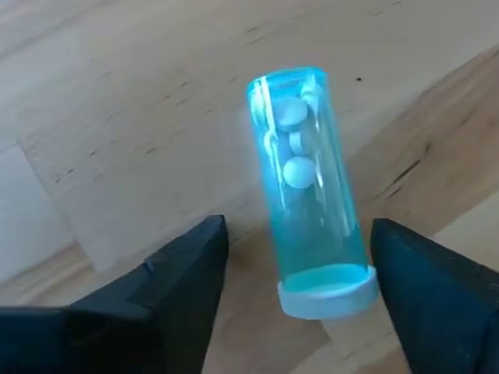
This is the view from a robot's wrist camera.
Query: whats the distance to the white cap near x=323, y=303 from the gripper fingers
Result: 0.022 metres
